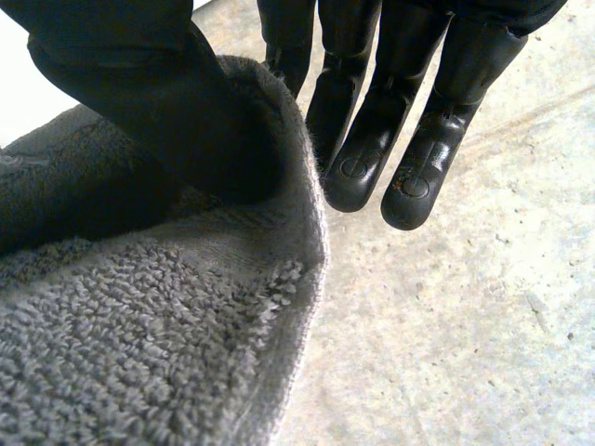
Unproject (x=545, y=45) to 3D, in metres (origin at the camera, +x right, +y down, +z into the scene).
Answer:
(0.471, -0.328, 0.680)

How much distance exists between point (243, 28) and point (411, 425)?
89.5cm

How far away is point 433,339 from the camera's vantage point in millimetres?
663

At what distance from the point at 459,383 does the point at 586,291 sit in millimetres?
265

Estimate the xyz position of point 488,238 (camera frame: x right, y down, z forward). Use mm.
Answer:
(353, 33, 662)

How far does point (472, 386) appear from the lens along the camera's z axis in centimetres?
63.8

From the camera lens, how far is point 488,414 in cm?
62.7

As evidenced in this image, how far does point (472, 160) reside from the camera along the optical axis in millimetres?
685

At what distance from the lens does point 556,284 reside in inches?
24.68

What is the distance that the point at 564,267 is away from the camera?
627 mm

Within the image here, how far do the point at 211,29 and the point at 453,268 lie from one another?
751mm

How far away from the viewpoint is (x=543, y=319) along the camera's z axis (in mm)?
625

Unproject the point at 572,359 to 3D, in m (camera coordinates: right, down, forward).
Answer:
(0.466, 0.233, 0.608)

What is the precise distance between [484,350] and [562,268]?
0.196m

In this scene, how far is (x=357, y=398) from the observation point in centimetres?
68.2

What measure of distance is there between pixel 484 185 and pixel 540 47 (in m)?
0.282

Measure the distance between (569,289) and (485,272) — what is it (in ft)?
0.438

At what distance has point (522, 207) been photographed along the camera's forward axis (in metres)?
0.655
